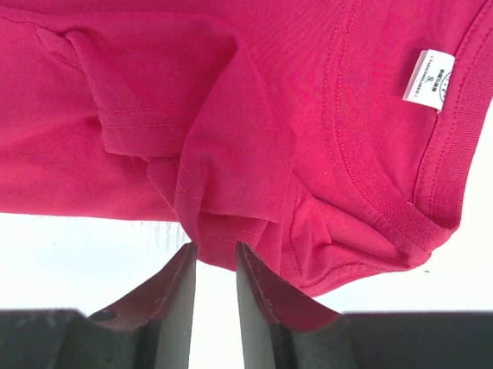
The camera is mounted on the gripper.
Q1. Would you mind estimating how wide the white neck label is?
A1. Somewhere near 0.8 inches.

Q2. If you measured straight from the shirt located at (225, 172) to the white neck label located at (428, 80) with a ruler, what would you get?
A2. Estimated: 4.6 inches.

